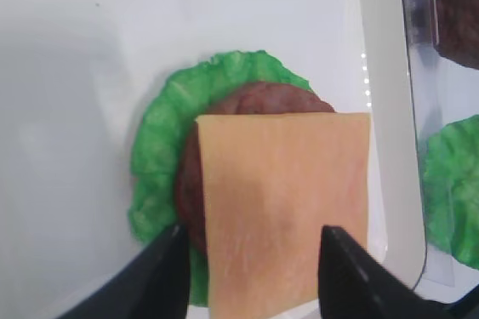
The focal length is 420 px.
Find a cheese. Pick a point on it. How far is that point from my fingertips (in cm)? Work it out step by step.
Where the fingertips would meet: pixel (256, 241), depth ≈ 12.1 cm
Cheese: pixel (284, 176), depth ≈ 16.8 cm
Forward = object depth - fingertip depth = 16.8 - 12.1 = 4.7 cm
Right of the fingertips ≈ 1.2 cm
Down from the fingertips ≈ -1.5 cm
Distance = √(forward² + right² + down²) = √(4.7² + 1.2² + (-1.5)²) = 5.1 cm
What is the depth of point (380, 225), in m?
0.293
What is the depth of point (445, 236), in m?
0.307
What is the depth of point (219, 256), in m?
0.157
